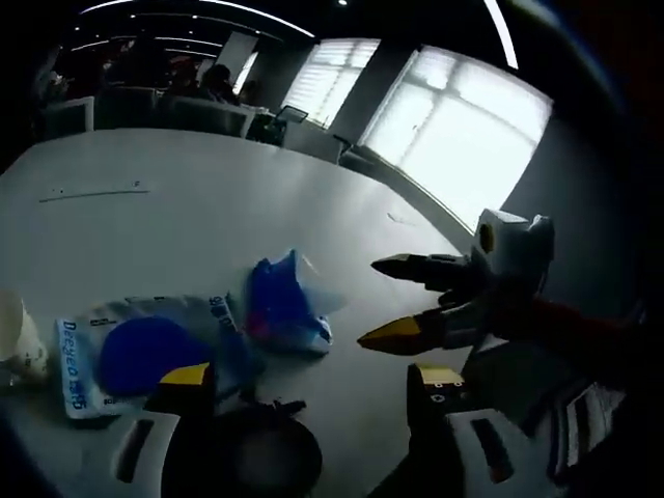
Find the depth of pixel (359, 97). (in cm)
It's 227.9 cm away.
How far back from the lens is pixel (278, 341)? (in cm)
The depth is 24.5 cm.
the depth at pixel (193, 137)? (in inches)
Close to 25.5 in.
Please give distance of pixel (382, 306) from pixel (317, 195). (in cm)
My estimate is 40.7 cm.
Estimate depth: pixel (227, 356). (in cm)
Pixel (227, 356) sits about 20.0 cm away.
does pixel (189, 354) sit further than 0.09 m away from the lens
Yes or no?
yes
